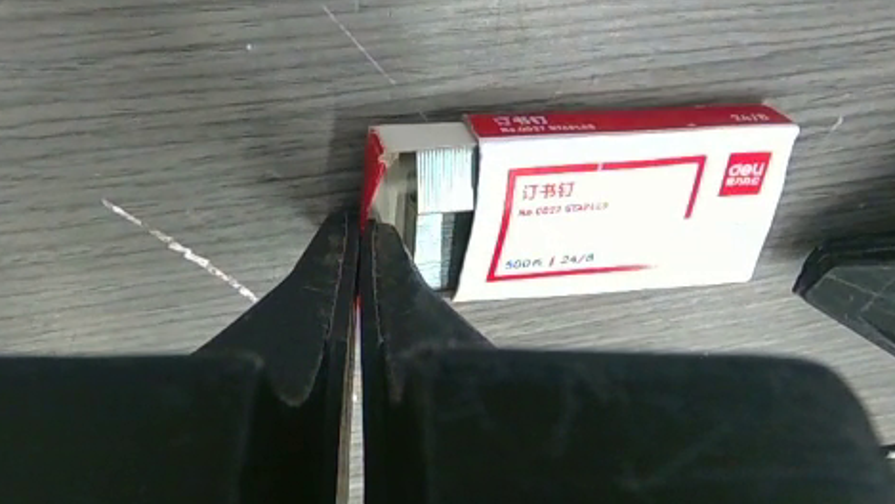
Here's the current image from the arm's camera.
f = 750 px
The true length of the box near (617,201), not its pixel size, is 87mm.
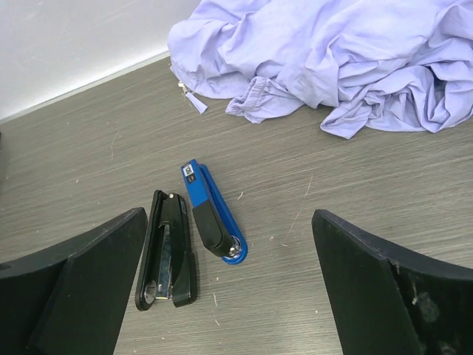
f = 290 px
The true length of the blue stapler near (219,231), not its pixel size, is 150mm.
